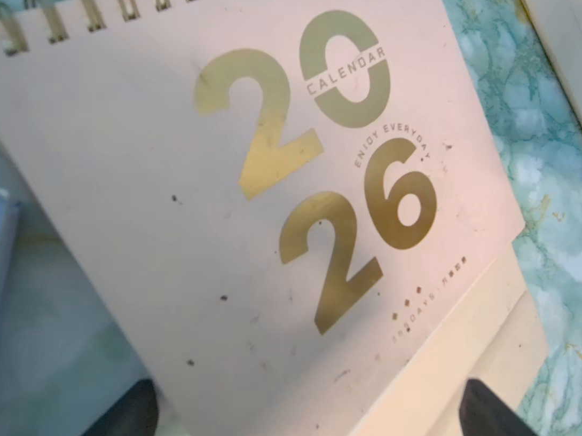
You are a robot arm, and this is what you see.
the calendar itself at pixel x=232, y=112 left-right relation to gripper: left
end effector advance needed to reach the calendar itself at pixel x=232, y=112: 4.0 centimetres
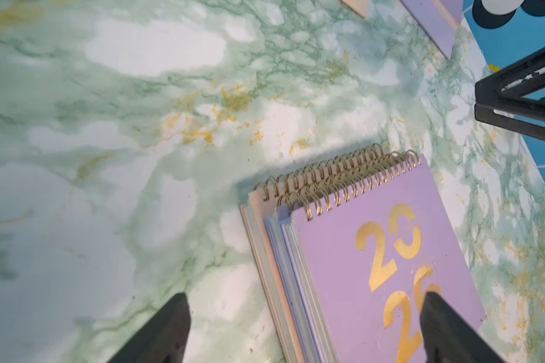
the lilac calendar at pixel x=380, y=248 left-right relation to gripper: right
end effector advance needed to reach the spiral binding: 11.5 centimetres
